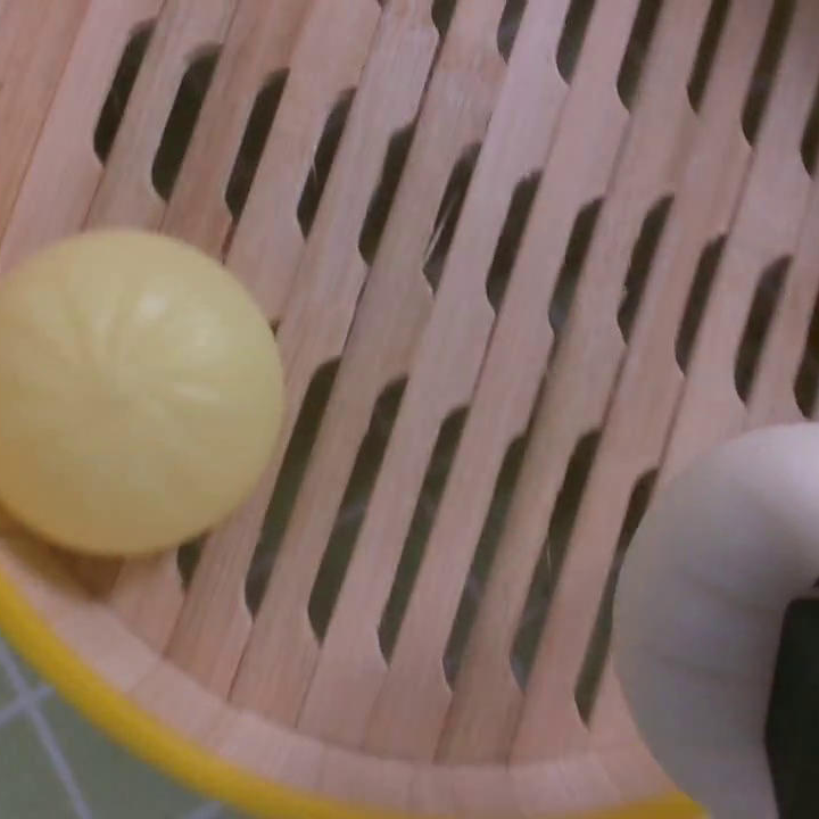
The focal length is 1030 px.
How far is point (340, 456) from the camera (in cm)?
21.6
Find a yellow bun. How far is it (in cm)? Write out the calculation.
Location: (120, 362)
Edges: (45, 249), (196, 534)
Apparent size = sqrt((196 - 45)**2 + (534 - 249)**2) = 323 px
True size ~ 5.7 cm
Depth = focal length * true size / apparent size = 1030 * 5.7 / 323 = 18.2 cm
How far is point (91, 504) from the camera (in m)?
0.18
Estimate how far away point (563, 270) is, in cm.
22.7
